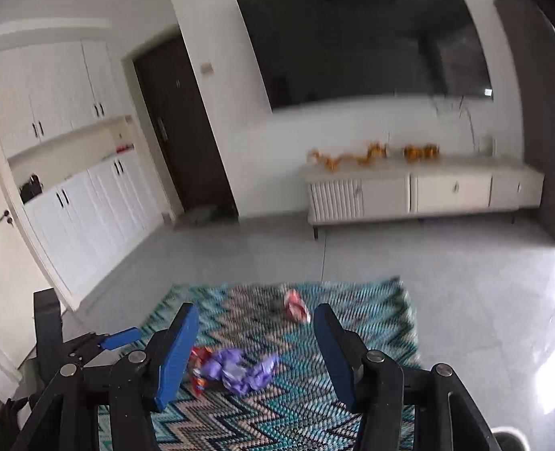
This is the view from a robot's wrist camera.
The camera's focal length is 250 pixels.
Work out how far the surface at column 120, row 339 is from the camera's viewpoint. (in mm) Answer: About 247 millimetres.
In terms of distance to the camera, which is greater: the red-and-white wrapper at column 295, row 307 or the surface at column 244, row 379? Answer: The red-and-white wrapper at column 295, row 307.
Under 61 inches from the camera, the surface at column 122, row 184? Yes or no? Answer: No.
